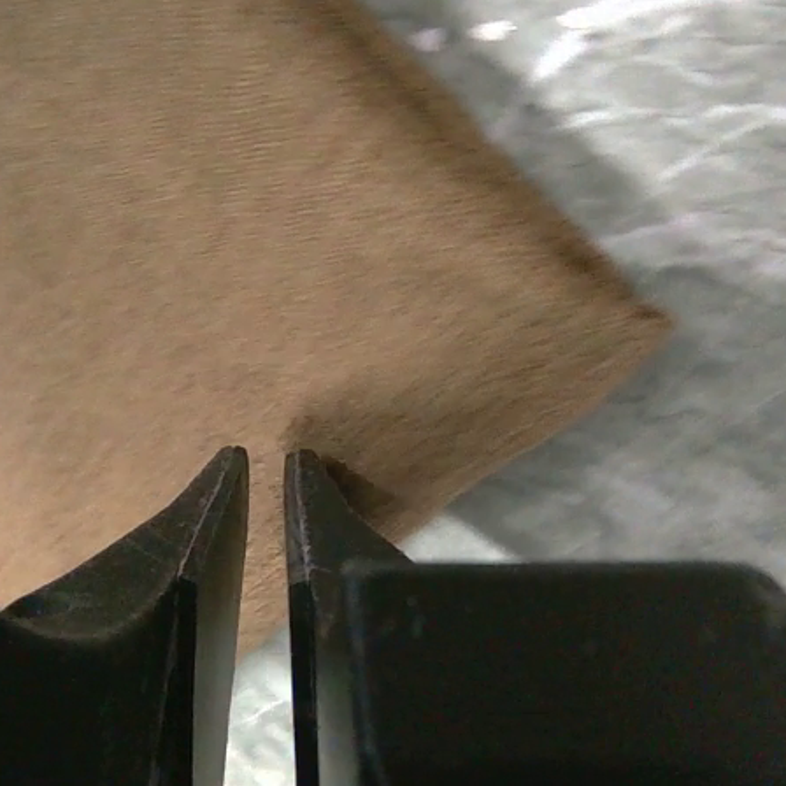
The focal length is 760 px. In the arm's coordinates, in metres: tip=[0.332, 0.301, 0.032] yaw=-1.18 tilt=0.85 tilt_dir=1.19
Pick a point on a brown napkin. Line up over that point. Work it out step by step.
Brown napkin: pixel (181, 241)
Spot straight below the gripper: (321, 436)
Error right in the picture: about -0.033 m
Error up in the picture: about 0.040 m
Picture right, in the arm's axes = (cos(yaw), sin(yaw)) = (cos(-1.18), sin(-1.18)) = (0.381, -0.925)
Picture up, in the arm's axes = (-sin(yaw), cos(yaw)) = (0.925, 0.381)
Move = error right * picture right + error up * picture up = -0.033 * (0.381, -0.925) + 0.040 * (0.925, 0.381) = (0.024, 0.046) m
New position = tip + move = (0.332, 0.301) + (0.024, 0.046) = (0.356, 0.347) m
Length of the move = sqrt(0.024^2 + 0.046^2) = 0.052 m
Already lined up (within 0.02 m)? 0.052 >= 0.02, so no
